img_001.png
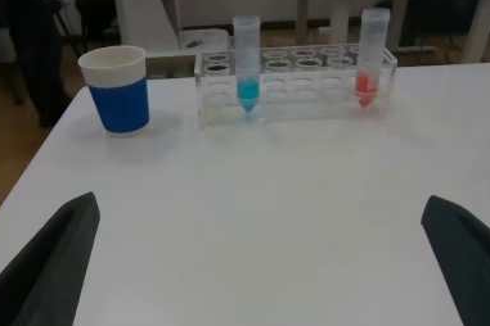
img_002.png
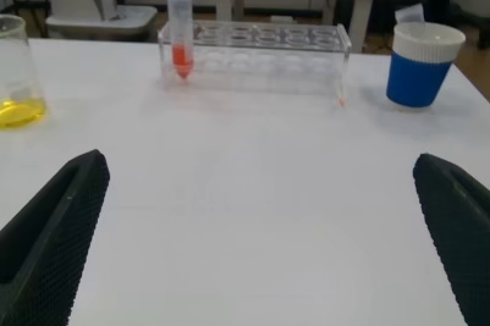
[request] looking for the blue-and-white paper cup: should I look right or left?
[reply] right
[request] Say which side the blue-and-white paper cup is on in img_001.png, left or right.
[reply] left
